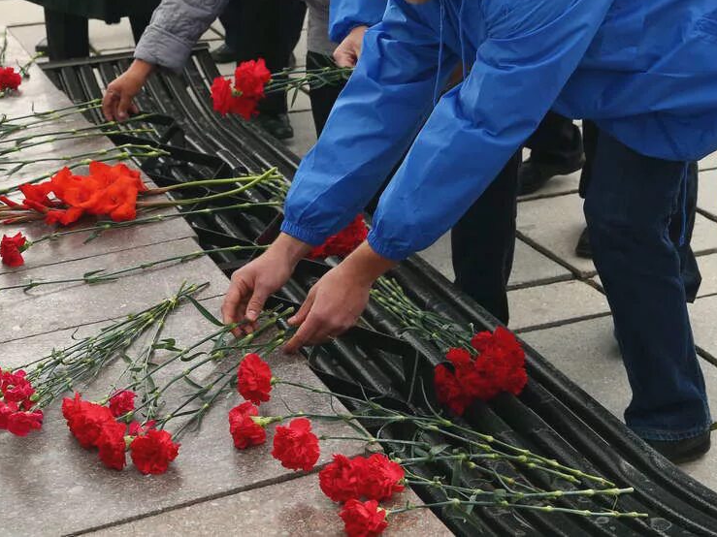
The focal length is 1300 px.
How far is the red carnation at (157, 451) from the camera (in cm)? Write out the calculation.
Opposite edges: (129, 449), (179, 449)
Actual span: about 8.1 cm
Apparent span = 179 - 129 = 50 px
Depth = focal length * actual span / apparent span = 1300 * 8.1 / 50 = 210.6 cm
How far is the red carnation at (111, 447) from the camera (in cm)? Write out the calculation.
Opposite edges: (112, 418), (112, 470)
Actual span: about 8.3 cm
Apparent span = 470 - 418 = 52 px
Depth = focal length * actual span / apparent span = 1300 * 8.3 / 52 = 207.5 cm
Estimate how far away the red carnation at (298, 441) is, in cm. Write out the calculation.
Opposite edges: (297, 418), (297, 471)
Actual span: about 8.4 cm
Apparent span = 471 - 418 = 53 px
Depth = focal length * actual span / apparent span = 1300 * 8.4 / 53 = 206.0 cm
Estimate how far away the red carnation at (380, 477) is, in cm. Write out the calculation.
Opposite edges: (379, 453), (379, 502)
Actual span: about 7.4 cm
Apparent span = 502 - 453 = 49 px
Depth = focal length * actual span / apparent span = 1300 * 7.4 / 49 = 196.3 cm
